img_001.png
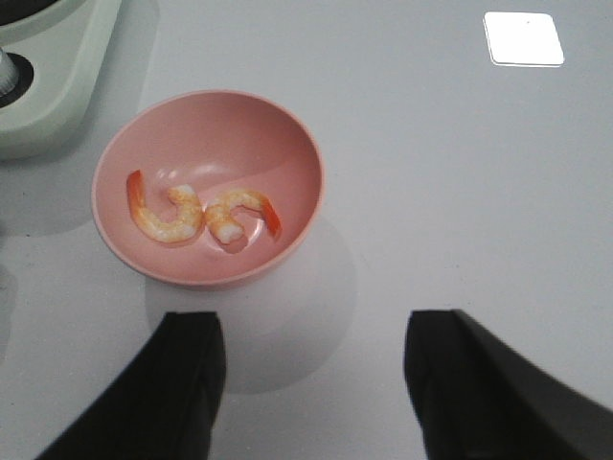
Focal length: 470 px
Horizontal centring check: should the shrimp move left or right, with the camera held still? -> right
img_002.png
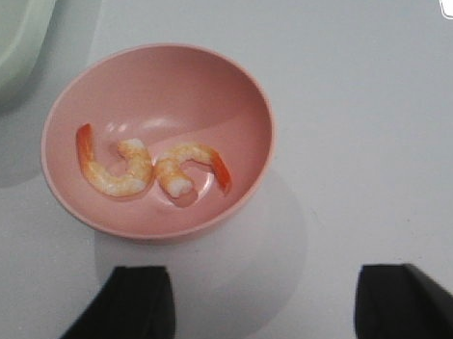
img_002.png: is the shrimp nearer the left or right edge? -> left
